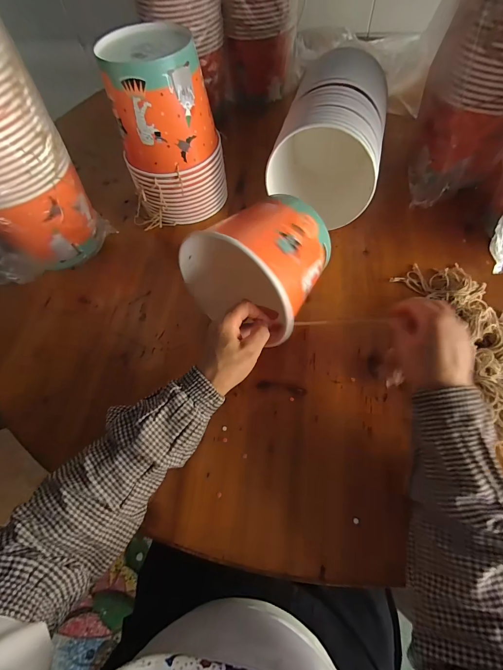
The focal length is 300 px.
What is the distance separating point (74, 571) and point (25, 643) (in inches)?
2.29

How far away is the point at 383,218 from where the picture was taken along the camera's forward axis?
533 millimetres

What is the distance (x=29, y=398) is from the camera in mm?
390

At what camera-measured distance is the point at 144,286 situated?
48.7 centimetres

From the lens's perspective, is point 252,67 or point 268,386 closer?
point 268,386

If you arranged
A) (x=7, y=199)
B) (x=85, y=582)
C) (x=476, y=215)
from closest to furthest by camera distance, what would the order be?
(x=85, y=582)
(x=7, y=199)
(x=476, y=215)

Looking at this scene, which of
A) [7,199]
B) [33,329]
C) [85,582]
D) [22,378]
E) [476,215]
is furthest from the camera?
[476,215]

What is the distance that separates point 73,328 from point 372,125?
530 mm

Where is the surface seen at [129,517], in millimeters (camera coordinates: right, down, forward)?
(-122, 182, 301)

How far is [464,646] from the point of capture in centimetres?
23.2

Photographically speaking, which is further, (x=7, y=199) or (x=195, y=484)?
(x=7, y=199)

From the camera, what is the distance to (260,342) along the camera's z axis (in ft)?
1.09

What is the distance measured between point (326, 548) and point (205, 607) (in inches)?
8.02

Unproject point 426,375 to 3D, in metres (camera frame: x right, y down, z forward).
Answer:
(0.172, 0.040, 0.296)

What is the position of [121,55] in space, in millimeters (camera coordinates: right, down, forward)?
(-169, -365, 394)

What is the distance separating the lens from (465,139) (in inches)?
17.79

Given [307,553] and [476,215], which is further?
[476,215]

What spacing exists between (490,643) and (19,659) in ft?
1.10

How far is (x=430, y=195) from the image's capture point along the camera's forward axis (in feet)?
1.67

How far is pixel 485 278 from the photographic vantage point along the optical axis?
1.497 feet

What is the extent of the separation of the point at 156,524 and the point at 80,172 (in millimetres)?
700

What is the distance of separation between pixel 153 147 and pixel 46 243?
0.22m

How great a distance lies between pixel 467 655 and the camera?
0.753ft
